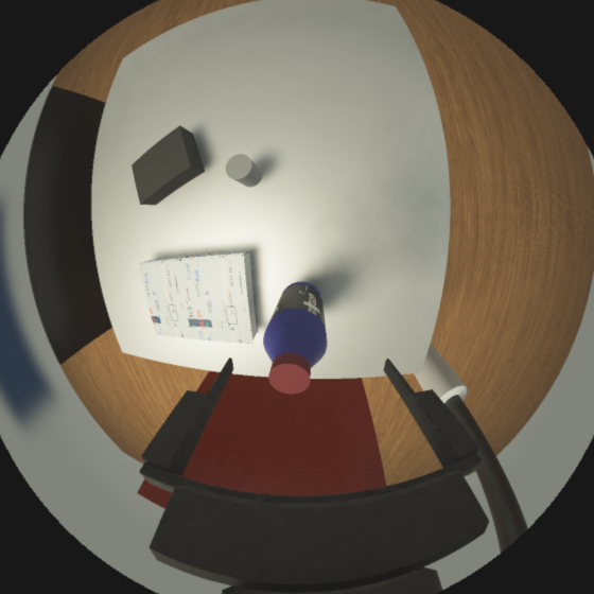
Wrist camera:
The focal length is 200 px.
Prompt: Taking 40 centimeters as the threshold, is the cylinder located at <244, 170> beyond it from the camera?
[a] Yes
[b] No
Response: b

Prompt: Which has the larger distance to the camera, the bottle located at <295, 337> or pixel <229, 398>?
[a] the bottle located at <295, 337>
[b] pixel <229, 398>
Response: b

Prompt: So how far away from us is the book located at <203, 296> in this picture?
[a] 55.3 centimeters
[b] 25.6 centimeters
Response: b

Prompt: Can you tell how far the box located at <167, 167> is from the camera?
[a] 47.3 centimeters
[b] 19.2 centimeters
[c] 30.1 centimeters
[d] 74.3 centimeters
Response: b

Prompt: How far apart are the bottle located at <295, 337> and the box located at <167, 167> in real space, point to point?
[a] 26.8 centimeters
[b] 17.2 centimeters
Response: a

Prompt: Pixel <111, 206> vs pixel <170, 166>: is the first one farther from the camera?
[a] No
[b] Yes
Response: b

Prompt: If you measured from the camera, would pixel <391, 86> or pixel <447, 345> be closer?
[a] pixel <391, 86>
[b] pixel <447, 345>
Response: a

